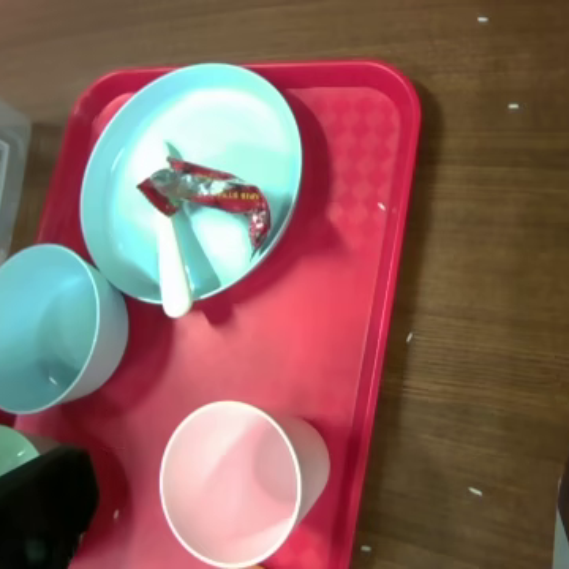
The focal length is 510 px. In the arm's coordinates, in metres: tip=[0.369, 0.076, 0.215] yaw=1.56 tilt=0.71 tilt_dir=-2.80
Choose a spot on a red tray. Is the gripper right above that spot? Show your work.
Red tray: at (275, 346)
Where the gripper would land: (431, 425)
Error right in the image ≈ -0.101 m
Error up in the image ≈ 0.049 m
Image right, in the arm's axes = (cos(yaw), sin(yaw)) = (cos(1.56), sin(1.56)) = (0.011, 1.000)
Image up, in the arm's axes = (-sin(yaw), cos(yaw)) = (-1.000, 0.011)
Move = error right * image right + error up * image up = -0.101 * (0.011, 1.000) + 0.049 * (-1.000, 0.011) = (-0.050, -0.100) m
New position = tip + move = (0.369, 0.076) + (-0.050, -0.100) = (0.319, -0.024) m
Length of the move = sqrt((-0.050)^2 + (-0.100)^2) = 0.112 m
Lined up (within 0.02 m)? 0.112 >= 0.02, so no
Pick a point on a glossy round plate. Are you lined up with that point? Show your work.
Glossy round plate: at (209, 113)
Where the gripper would land: (431, 425)
Error right in the image ≈ -0.161 m
Error up in the image ≈ 0.231 m
Image right, in the arm's axes = (cos(yaw), sin(yaw)) = (cos(1.56), sin(1.56)) = (0.011, 1.000)
Image up, in the arm's axes = (-sin(yaw), cos(yaw)) = (-1.000, 0.011)
Move = error right * image right + error up * image up = -0.161 * (0.011, 1.000) + 0.231 * (-1.000, 0.011) = (-0.233, -0.158) m
New position = tip + move = (0.369, 0.076) + (-0.233, -0.158) = (0.136, -0.082) m
Length of the move = sqrt((-0.233)^2 + (-0.158)^2) = 0.282 m
Lined up (within 0.02 m)? 0.282 >= 0.02, so no
